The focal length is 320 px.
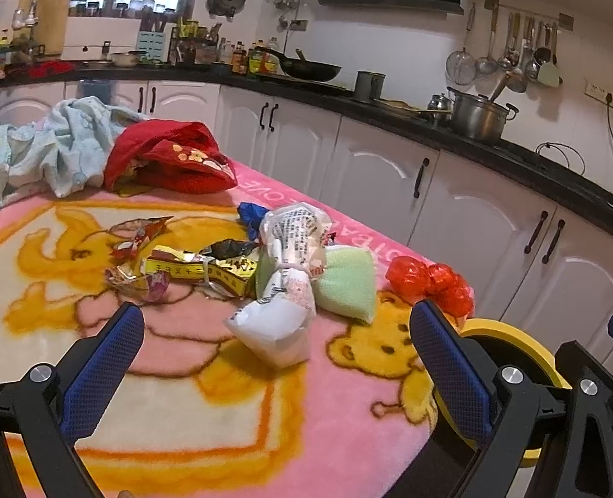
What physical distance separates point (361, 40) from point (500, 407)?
1.859 m

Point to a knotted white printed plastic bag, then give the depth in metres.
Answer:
(283,290), 0.264 metres

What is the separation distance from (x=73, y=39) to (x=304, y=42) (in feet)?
4.749

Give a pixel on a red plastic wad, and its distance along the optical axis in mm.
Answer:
(430,282), 394 mm

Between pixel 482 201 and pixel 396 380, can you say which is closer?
pixel 396 380

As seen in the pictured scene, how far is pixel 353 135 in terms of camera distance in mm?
1075

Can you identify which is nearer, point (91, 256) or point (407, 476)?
point (407, 476)

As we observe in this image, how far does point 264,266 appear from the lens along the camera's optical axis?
0.333 m

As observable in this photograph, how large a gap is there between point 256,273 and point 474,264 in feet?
2.525

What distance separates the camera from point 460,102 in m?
1.031

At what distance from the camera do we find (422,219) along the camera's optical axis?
3.181ft

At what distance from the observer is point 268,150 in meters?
1.400

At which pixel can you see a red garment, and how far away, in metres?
[173, 161], 0.464 metres

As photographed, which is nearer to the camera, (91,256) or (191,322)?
(191,322)

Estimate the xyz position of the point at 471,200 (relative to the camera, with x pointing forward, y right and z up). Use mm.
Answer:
(841, 480, 128)

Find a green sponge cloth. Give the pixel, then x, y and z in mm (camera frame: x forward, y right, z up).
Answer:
[349,282], at (348, 47, -36)

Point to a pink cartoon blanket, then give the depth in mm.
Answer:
(220, 410), 218 mm

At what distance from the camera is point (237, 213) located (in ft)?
1.666

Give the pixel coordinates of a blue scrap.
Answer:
(252, 213)

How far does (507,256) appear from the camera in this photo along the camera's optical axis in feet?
2.614

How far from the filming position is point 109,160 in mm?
443

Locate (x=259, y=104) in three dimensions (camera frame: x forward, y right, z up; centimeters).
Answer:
(137.0, -20.5, 66.1)

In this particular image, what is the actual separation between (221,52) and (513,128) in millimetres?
1825
